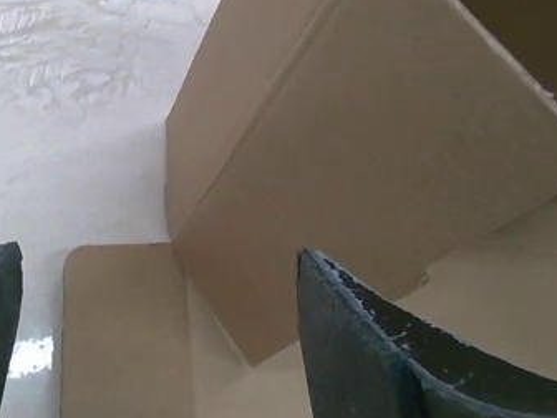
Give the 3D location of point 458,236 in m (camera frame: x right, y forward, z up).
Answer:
(0.037, 0.142, -0.005)

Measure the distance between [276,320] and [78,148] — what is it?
4.58 inches

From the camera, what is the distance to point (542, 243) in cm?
35.2

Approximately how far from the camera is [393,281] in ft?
0.546

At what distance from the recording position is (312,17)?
0.145 meters

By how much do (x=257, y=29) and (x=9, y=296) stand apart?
97 millimetres

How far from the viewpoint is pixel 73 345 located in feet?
0.792

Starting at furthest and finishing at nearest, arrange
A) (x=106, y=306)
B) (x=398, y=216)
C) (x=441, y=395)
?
1. (x=106, y=306)
2. (x=398, y=216)
3. (x=441, y=395)

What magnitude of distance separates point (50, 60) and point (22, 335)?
0.126 metres

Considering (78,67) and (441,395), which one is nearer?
(441,395)

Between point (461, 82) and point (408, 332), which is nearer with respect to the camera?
point (408, 332)

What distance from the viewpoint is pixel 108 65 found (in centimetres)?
29.5

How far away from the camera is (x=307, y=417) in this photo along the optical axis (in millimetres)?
268

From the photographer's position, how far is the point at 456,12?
116 millimetres

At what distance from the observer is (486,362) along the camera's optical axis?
91 mm

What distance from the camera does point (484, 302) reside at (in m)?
0.323

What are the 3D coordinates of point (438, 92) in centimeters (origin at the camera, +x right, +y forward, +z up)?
(3.0, 12.8, 2.3)

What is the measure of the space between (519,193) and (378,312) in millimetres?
38

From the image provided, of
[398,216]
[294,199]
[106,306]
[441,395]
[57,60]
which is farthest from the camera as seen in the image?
[57,60]

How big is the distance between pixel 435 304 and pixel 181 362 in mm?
123

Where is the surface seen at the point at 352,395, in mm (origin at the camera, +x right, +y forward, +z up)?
(11, 107, -29)

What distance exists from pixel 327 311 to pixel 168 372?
0.481 feet

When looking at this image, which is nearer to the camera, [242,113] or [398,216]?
[398,216]
